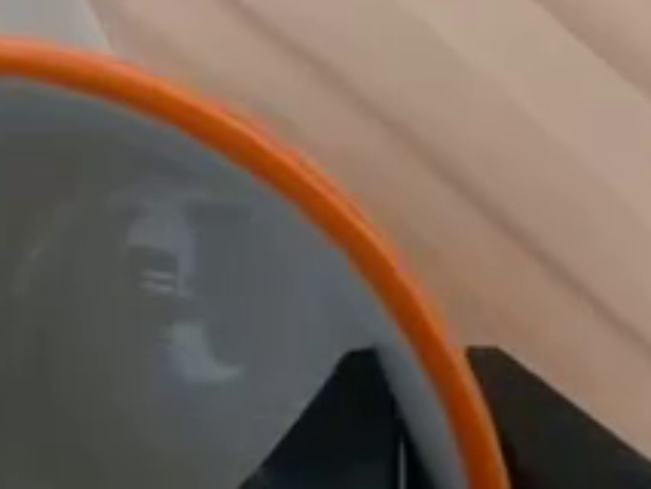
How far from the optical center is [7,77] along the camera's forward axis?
0.072m

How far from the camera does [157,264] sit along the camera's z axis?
127 mm

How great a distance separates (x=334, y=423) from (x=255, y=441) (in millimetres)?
46

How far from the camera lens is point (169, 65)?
20.7 cm

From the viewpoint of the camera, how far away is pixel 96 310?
0.128 metres

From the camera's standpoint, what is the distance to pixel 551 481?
0.245ft

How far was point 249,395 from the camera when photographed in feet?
0.423

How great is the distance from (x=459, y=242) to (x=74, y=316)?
0.093 metres

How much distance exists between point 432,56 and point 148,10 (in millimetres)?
61

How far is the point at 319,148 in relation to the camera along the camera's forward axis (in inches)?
7.98

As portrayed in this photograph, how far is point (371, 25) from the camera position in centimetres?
20.2

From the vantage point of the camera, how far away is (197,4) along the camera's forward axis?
0.206 m

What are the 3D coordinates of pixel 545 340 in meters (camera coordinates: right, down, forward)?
(0.044, 0.019, 0.197)

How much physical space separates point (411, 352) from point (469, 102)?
13.3 cm

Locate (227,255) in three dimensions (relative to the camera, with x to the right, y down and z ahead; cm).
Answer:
(-1.2, 0.1, 12.5)

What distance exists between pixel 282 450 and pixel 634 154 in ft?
0.448

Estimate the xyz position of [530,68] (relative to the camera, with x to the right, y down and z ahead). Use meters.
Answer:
(0.041, -0.035, 0.197)
